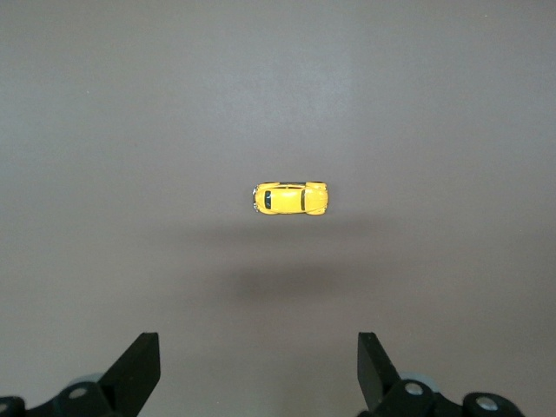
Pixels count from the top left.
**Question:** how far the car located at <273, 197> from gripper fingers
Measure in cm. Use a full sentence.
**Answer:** The distance separating the car located at <273, 197> from the fingertips is 32.2 cm.

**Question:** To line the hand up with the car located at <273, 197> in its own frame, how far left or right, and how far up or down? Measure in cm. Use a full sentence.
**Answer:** In the gripper frame, pointing the fingers straight at the car located at <273, 197> calls for a shift of 0.1 cm left and 5.5 cm up.

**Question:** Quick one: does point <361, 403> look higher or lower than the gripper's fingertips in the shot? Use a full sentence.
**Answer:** In the shot, point <361, 403> appears lower than the gripper's fingertips.

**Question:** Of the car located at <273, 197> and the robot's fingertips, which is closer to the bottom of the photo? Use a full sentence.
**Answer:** The robot's fingertips are closer to the bottom edge than the car located at <273, 197>.

